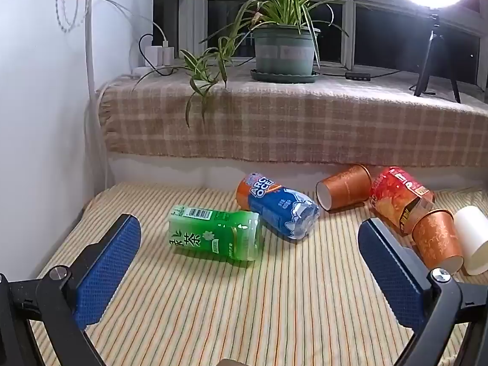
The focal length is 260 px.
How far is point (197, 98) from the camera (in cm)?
44.8
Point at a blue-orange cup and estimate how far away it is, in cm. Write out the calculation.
Location: (278, 205)
Opposite edges: (267, 223), (286, 188)
Size in the image = sqrt((286 - 267)^2 + (223 - 188)^2) = 40 px
Physical size ≈ 5.9 cm
Distance = focal length * physical size / size in the image = 260 * 5.9 / 40 = 38.4 cm
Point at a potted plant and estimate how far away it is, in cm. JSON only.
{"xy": [285, 50], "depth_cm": 50.0}
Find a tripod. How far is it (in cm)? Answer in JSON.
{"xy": [434, 36], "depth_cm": 43.9}
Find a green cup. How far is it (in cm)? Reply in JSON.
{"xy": [217, 235], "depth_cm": 30.9}
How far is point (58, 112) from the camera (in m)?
0.379
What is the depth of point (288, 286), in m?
0.282
